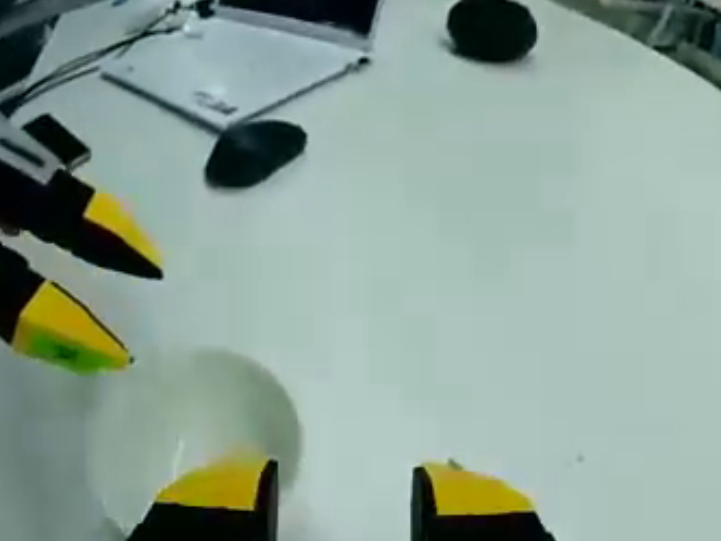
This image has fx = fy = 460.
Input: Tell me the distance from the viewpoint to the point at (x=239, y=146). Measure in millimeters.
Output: 374 millimeters
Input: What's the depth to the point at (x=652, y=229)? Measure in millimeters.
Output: 358 millimeters
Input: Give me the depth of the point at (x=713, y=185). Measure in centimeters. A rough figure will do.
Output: 41 centimeters
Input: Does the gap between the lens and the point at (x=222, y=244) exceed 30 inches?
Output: no
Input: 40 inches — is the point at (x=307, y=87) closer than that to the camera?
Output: yes
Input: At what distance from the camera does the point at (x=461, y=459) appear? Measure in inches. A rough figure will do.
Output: 9 inches
